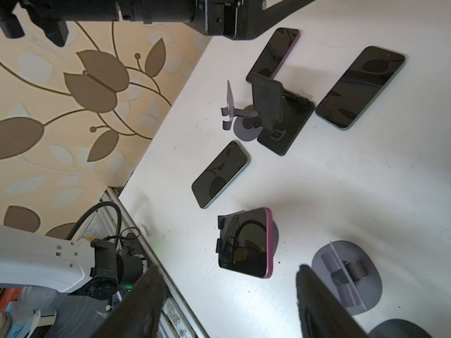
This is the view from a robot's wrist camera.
What's the along-axis gap between the gripper tips and the pink phone near (248, 233)?
a. 145 mm
b. 72 mm
a.
Determine whether the pink phone near (248, 233) is positioned to the right of the gripper in the frame.
a. Yes
b. No
a.
